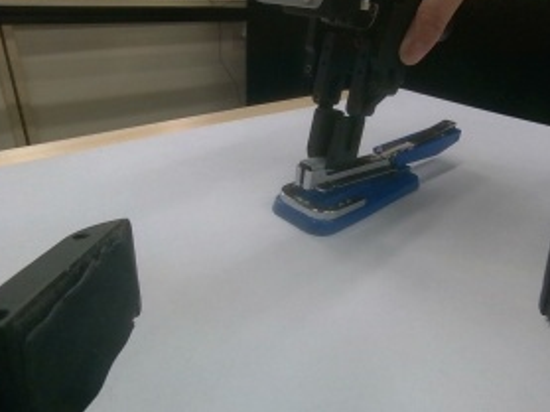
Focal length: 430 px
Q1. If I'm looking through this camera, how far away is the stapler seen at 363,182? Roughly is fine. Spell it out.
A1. thirty-three centimetres

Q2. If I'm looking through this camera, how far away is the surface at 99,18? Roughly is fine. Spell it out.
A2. one hundred thirty-three centimetres

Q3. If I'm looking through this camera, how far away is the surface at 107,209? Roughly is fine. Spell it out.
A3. thirty-one centimetres

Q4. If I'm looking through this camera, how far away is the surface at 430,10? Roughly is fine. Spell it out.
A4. twenty-five centimetres

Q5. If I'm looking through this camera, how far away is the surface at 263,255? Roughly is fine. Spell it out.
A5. twenty-eight centimetres

